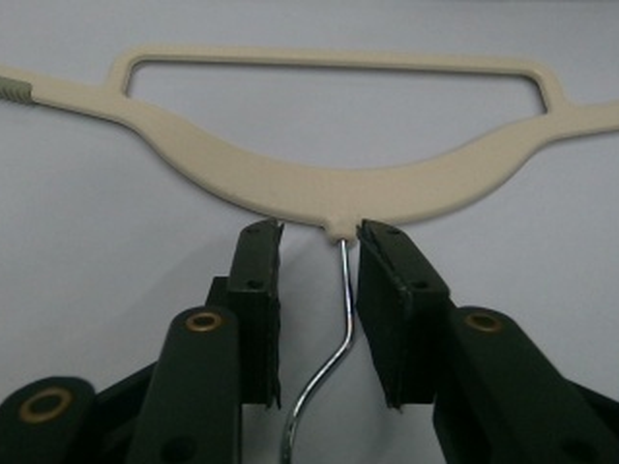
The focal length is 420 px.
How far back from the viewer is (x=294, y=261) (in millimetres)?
115

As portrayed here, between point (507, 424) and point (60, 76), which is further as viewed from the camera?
point (60, 76)

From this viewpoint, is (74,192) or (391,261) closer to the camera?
(391,261)

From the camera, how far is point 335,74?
0.497ft

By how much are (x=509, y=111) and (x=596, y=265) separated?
0.058 meters

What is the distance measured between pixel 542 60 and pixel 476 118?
0.141 ft

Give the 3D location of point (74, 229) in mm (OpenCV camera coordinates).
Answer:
(-67, -1, 114)

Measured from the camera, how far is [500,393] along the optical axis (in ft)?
0.180

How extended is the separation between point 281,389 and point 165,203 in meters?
0.062

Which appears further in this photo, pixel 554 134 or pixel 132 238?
pixel 554 134

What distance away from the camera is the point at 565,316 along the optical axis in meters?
0.115

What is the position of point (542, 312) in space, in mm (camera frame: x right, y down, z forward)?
(61, 21, 115)

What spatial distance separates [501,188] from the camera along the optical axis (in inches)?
5.23

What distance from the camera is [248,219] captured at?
0.121 meters

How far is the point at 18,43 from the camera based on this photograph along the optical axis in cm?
14.7

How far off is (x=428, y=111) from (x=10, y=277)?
137mm

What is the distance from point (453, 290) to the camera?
0.115 m
